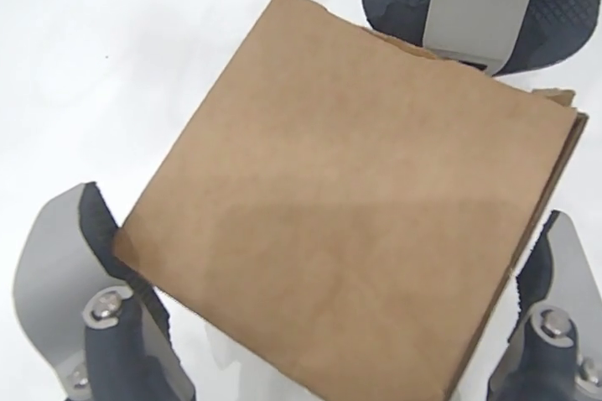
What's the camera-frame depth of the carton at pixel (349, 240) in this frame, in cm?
Depth: 8.2 cm.
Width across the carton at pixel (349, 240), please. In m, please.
Looks like 0.078 m.
